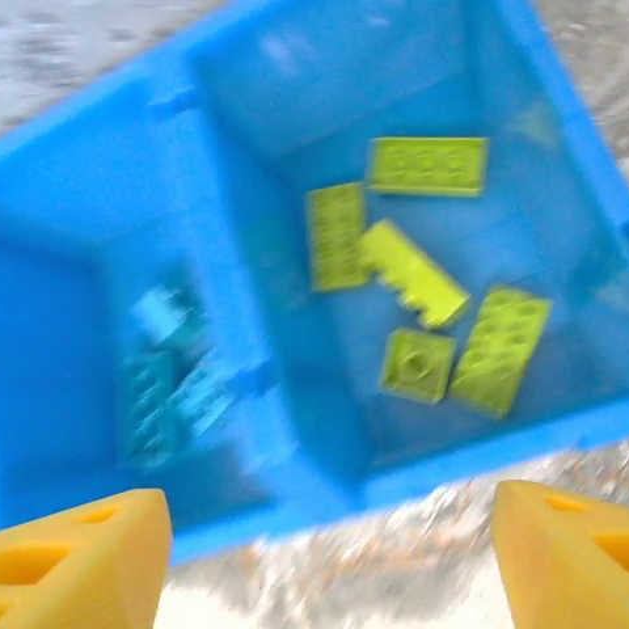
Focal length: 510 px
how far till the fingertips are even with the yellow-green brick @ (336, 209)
About 24.0 cm
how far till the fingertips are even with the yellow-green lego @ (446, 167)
About 23.1 cm
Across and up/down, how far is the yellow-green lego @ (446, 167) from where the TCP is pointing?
7.0 cm right and 2.4 cm up
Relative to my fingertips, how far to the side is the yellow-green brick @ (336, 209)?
0.7 cm right
